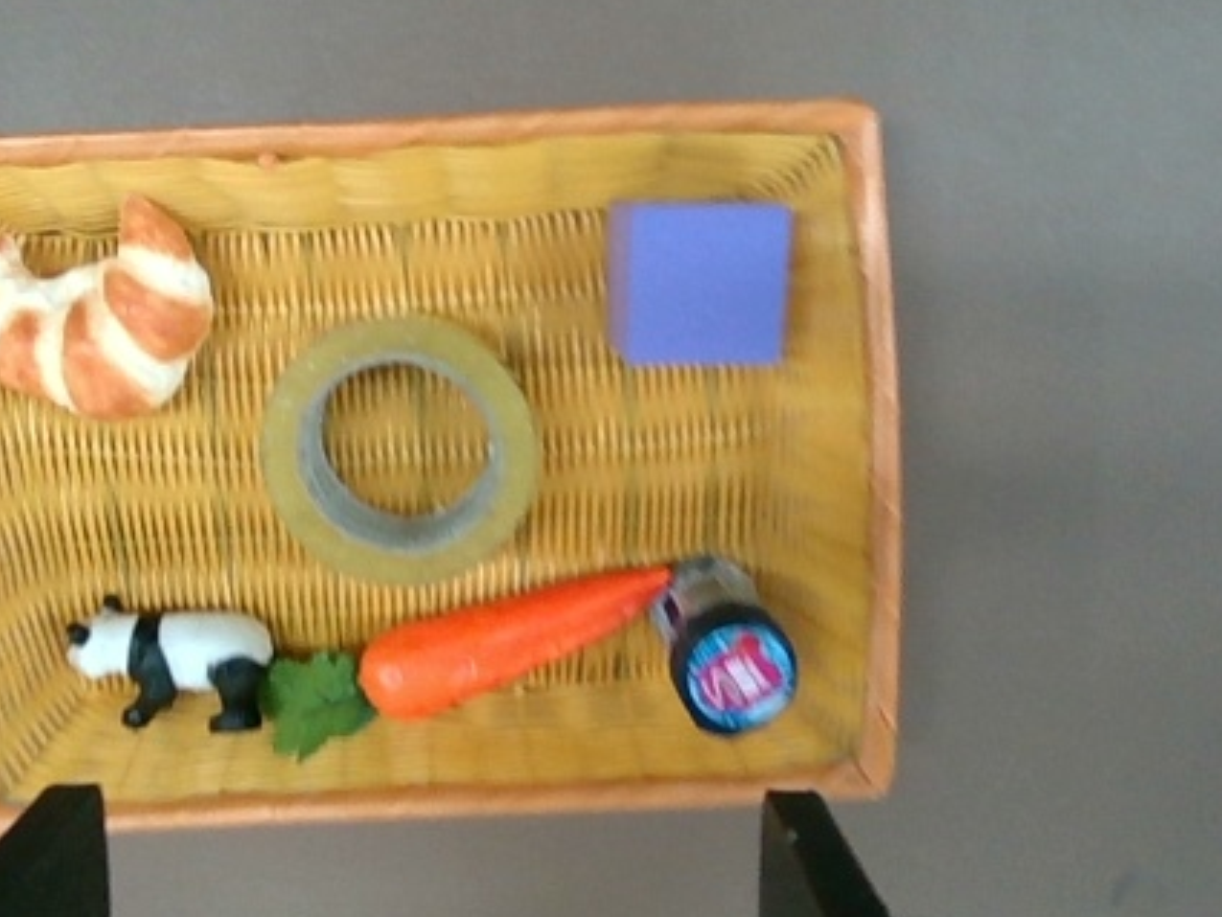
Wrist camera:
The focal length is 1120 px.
### A card covers exactly one half of the image, left or right. Which half must it be if the tape is hidden?
left

### Photographed from the same distance, which would take up more pixels in the image, the tape or the basket at (467, 219)?
the basket

### In a horizontally flipped, selfie-style version of this photo, is the tape on the left or right?
right

